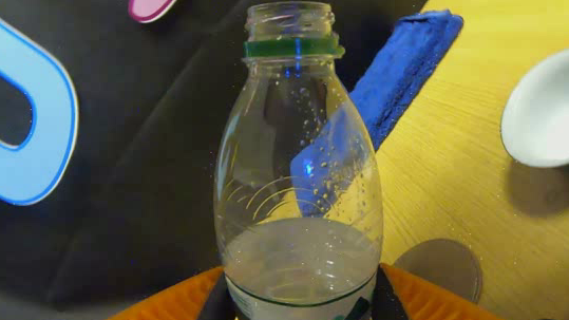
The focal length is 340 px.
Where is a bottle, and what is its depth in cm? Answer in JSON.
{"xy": [296, 180], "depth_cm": 9.5}
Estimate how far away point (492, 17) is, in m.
0.362
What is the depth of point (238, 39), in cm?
46.1
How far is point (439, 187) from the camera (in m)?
0.275
